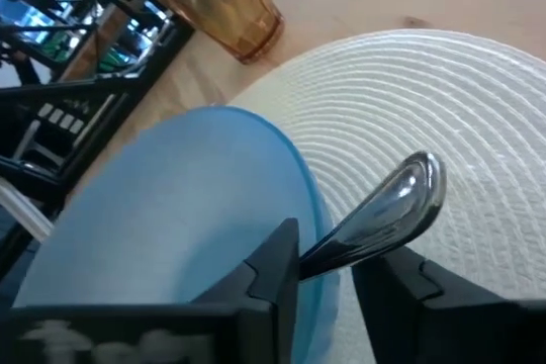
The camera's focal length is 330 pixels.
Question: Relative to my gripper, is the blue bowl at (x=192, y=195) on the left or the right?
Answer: left

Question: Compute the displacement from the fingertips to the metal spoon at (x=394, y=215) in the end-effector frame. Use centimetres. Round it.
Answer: right: 1, up: 2, back: 3

